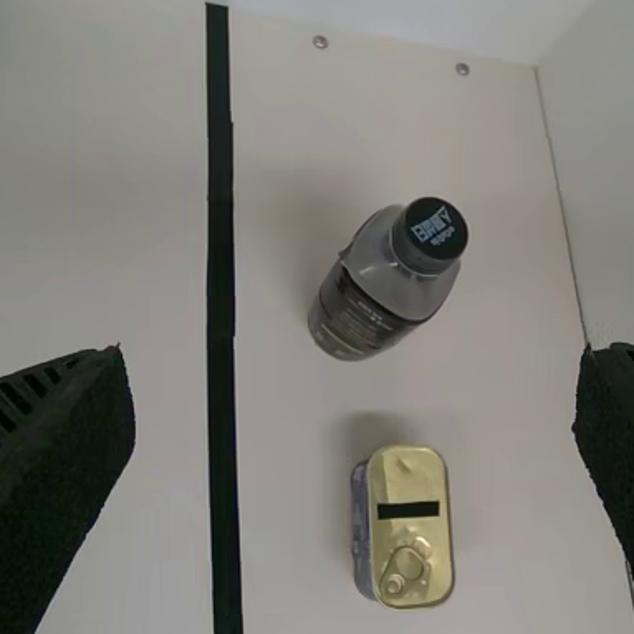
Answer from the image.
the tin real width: 0.063 metres.
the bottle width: 0.065 metres.
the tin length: 0.099 metres.
